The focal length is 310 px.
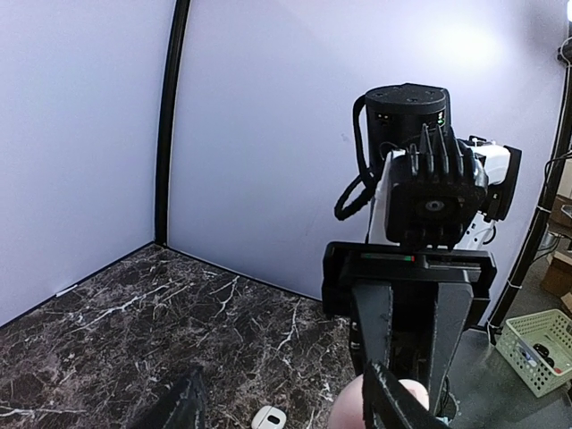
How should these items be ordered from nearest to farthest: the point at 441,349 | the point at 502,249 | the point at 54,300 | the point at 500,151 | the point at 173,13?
the point at 441,349
the point at 500,151
the point at 54,300
the point at 502,249
the point at 173,13

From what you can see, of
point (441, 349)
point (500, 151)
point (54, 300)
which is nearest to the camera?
point (441, 349)

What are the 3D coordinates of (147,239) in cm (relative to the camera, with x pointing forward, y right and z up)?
(89.7, -41.0, -7.6)

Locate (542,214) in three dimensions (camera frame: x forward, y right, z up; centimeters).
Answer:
(53.2, 61.9, 0.4)

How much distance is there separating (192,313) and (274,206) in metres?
0.34

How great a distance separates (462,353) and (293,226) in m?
0.53

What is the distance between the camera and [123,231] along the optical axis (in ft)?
2.59

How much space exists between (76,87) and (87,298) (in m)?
0.47

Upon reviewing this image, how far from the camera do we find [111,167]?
693 millimetres

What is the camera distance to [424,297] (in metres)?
0.15

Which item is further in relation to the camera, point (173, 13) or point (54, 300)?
point (173, 13)

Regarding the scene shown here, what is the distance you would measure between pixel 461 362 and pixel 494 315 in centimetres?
19.3

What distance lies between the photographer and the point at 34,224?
19.84 inches

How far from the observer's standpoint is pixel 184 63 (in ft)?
2.54

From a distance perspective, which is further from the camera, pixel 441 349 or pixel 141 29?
pixel 141 29

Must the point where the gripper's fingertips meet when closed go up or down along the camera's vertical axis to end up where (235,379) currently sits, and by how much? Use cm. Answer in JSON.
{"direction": "down", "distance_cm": 22.8}

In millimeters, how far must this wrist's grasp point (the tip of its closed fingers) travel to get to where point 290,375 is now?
472

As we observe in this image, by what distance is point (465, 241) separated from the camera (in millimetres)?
442

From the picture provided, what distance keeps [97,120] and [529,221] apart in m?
1.05

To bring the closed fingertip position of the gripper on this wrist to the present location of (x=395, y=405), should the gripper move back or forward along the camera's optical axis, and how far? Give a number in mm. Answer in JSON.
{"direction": "back", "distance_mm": 29}

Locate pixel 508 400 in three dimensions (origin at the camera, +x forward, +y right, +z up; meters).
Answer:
(0.430, 0.480, -0.386)

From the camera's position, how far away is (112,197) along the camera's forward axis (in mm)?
720

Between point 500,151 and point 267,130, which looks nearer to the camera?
point 500,151

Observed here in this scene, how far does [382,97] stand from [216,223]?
74.1cm

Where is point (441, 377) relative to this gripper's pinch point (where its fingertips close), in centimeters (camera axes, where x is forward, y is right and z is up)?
(1.9, 7.0, -1.8)

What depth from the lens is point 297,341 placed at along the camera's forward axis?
59.0 cm

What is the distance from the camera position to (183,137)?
84.2 centimetres
